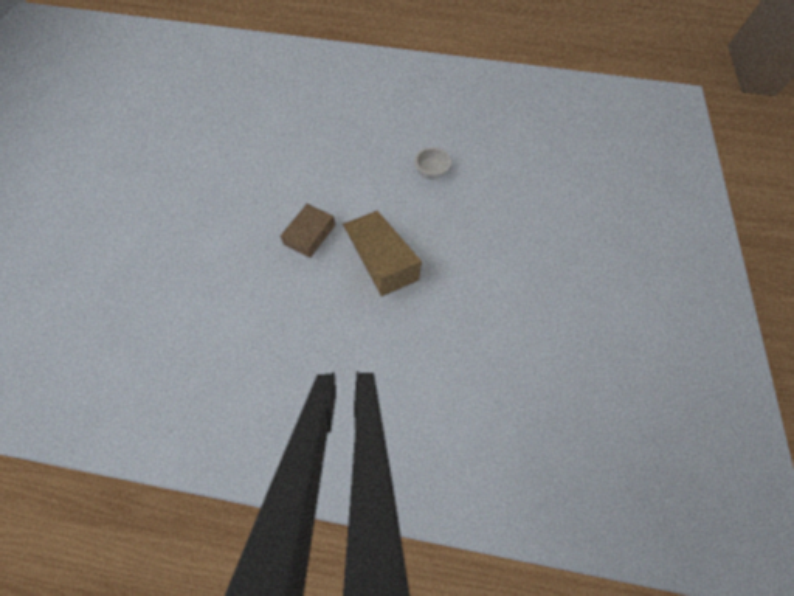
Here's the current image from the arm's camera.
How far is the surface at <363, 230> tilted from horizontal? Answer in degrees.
21

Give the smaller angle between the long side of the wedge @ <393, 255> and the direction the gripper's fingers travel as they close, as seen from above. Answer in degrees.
66

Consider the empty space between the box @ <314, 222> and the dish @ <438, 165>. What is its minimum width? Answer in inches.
5

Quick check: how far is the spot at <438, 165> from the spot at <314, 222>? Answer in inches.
8

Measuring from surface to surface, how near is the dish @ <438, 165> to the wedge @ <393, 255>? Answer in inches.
3

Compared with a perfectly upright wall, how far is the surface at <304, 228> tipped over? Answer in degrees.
90

